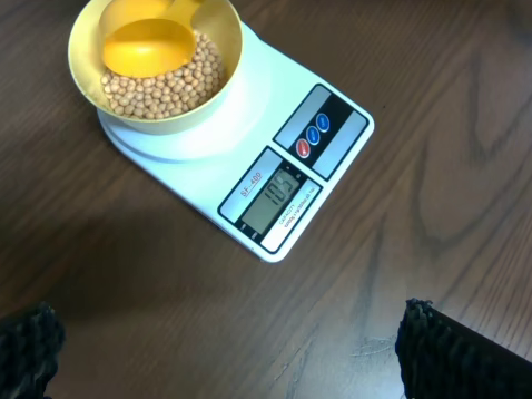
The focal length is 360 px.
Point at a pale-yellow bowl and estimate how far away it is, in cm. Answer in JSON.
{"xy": [216, 20], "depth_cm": 26.5}
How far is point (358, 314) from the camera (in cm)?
26.9
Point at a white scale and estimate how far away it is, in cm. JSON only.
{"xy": [254, 166], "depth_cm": 28.2}
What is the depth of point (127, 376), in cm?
25.6
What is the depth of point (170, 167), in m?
0.280
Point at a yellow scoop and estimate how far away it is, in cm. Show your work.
Position in the image: (145, 23)
Edges: (102, 37), (195, 37)
Span in pixels = 195 - 102 = 93 px
Actual span ≈ 6.5 cm
Distance from the camera = focal length × actual span / span in pixels = 360 × 6.5 / 93 = 25.2 cm
